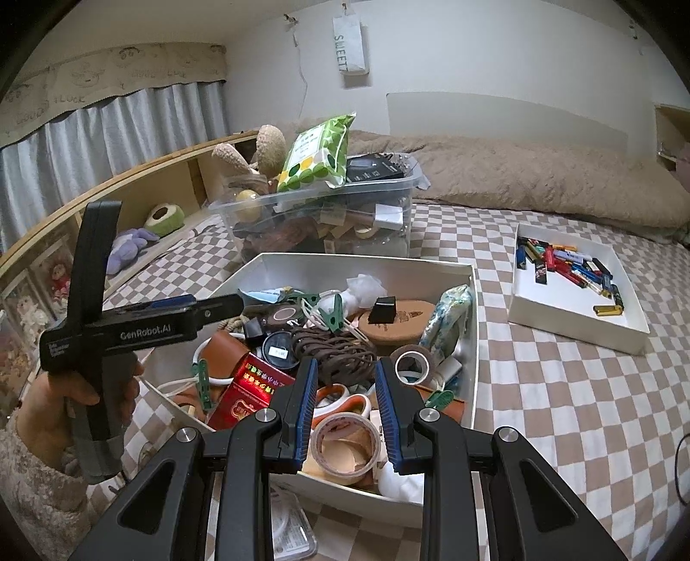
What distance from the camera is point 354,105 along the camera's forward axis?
951mm

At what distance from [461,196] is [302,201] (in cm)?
56.2

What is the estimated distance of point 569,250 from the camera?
0.447m

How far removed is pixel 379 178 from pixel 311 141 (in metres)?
0.127

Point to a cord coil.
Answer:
(332,350)

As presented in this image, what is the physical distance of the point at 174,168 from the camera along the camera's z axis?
2.844 feet

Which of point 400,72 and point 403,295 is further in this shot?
point 400,72

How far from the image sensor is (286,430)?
7.3cm

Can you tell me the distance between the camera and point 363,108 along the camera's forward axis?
3.116 feet

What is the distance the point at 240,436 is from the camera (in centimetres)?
6.6

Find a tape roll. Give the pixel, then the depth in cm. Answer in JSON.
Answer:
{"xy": [345, 445], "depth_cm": 17.3}

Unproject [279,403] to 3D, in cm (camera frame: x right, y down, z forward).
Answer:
(-2.4, 3.7, 8.6)

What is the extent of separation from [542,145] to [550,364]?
88.9 centimetres

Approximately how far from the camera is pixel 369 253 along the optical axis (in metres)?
0.455

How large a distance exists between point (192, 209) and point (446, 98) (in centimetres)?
120.3

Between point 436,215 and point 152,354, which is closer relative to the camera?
point 152,354

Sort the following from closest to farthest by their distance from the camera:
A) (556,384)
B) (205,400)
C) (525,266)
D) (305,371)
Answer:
1. (305,371)
2. (205,400)
3. (556,384)
4. (525,266)

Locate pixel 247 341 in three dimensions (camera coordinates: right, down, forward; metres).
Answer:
(-0.111, 0.051, 0.280)

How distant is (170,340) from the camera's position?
0.428ft
